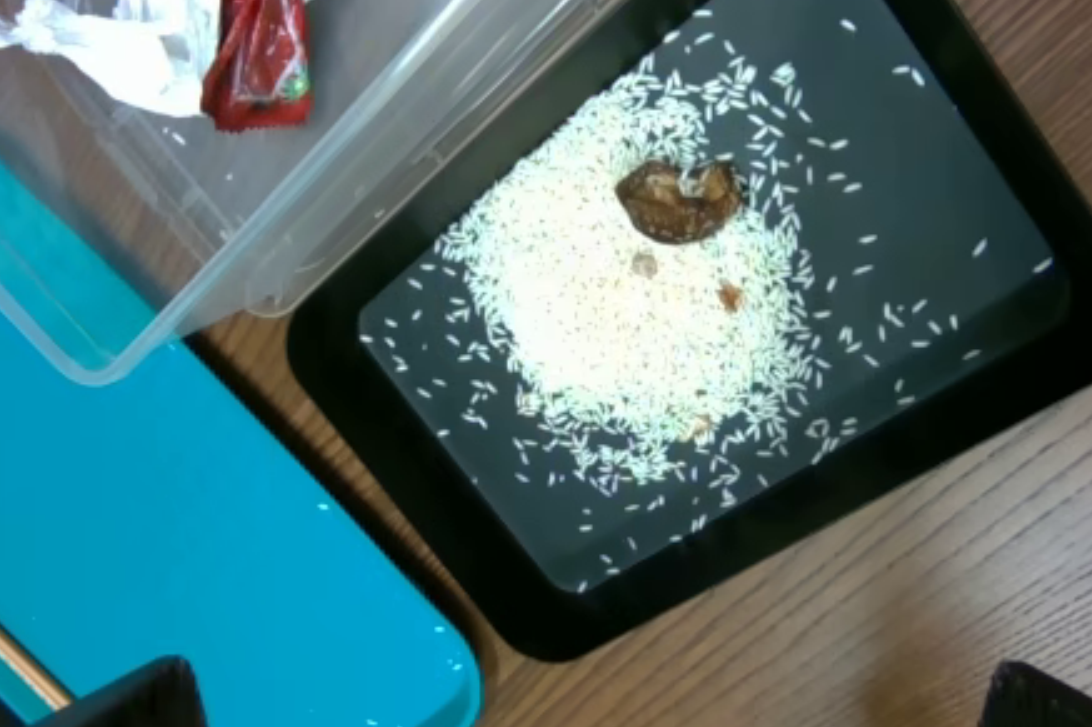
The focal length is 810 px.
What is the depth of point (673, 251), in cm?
31.4
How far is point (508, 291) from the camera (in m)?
0.340
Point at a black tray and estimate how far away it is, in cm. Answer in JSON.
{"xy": [1053, 333], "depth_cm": 28.7}
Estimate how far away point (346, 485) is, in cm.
39.9
